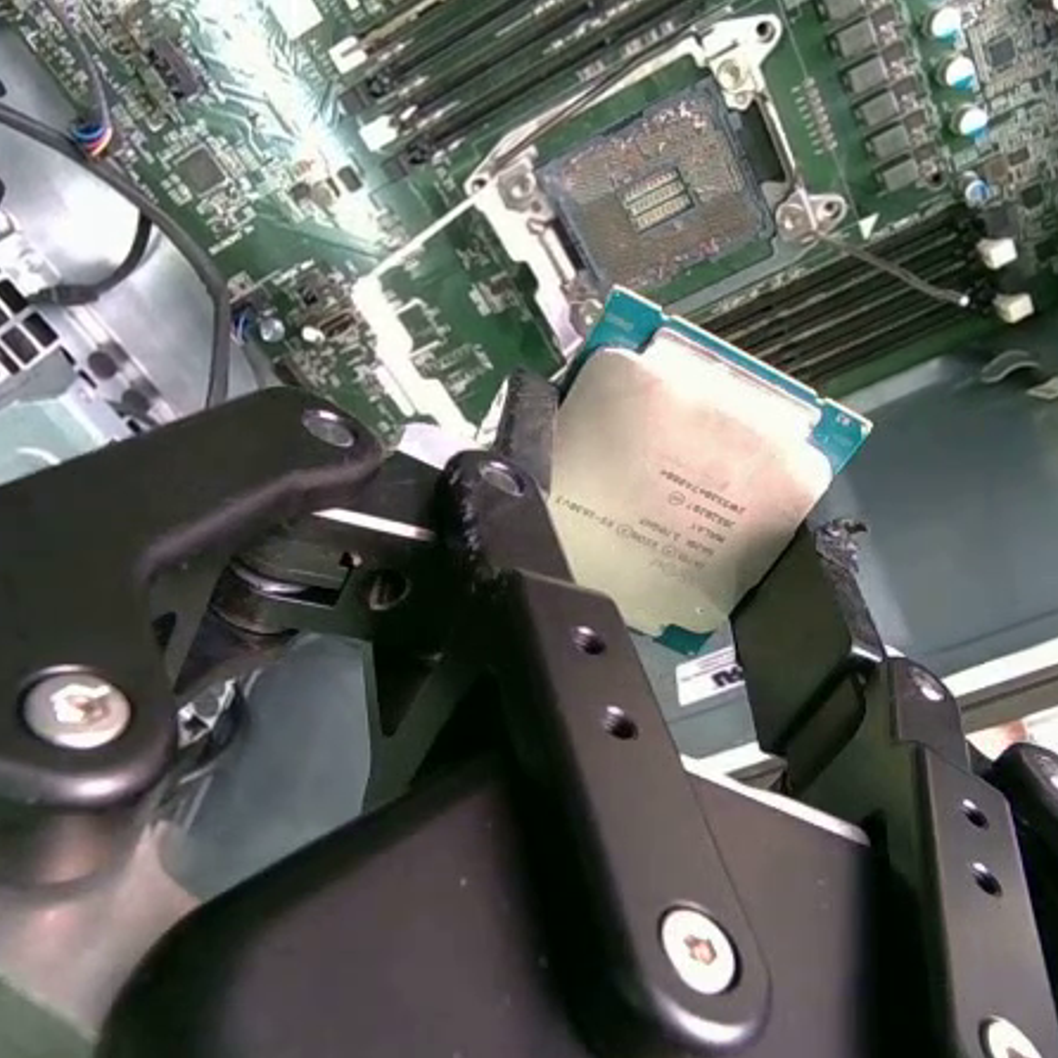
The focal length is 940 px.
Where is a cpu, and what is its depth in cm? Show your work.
Location: (700, 494)
Opposite edges: (558, 414), (786, 544)
Size in the image = √((786 − 558)² + (544 − 414)²) = 262 px
Actual size ≈ 4.2 cm
Depth = focal length × actual size ÷ size in the image = 940 × 4.2 ÷ 262 = 15.1 cm
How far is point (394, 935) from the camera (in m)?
0.06
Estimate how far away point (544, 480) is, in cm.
11.9
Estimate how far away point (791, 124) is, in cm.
27.8
